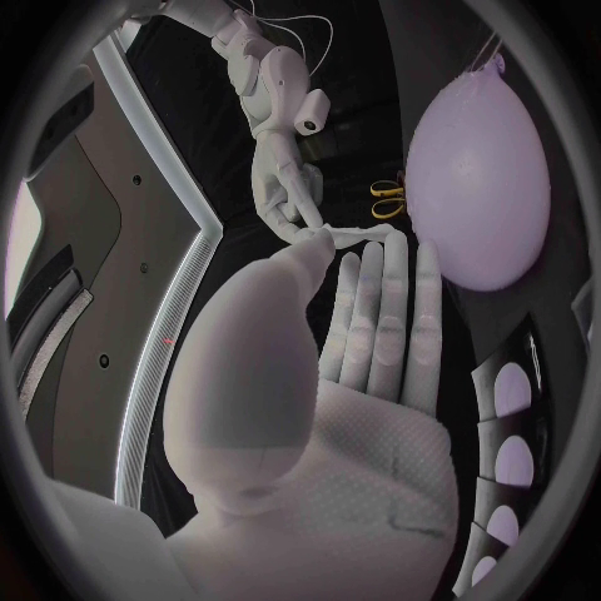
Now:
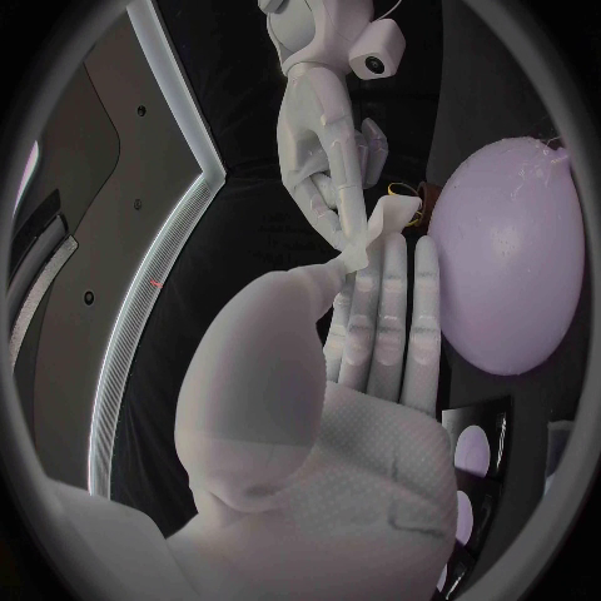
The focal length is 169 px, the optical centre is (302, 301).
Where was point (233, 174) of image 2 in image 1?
[230, 226]
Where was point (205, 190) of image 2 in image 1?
[206, 246]
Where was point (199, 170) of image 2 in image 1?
[198, 228]
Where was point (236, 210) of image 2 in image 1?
[237, 258]
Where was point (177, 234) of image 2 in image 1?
[184, 292]
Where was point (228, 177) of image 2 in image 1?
[225, 229]
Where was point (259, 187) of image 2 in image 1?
[256, 231]
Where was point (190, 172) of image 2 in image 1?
[190, 231]
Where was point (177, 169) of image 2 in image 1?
[177, 230]
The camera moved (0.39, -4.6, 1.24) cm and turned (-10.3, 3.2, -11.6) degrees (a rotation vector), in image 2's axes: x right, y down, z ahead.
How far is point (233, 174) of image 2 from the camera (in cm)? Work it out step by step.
Match in image 1: (230, 226)
Lens distortion: too large to triangulate
Depth ≈ 125.0 cm
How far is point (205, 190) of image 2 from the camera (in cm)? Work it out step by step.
Match in image 1: (206, 246)
Lens distortion: too large to triangulate
Depth ≈ 118.1 cm
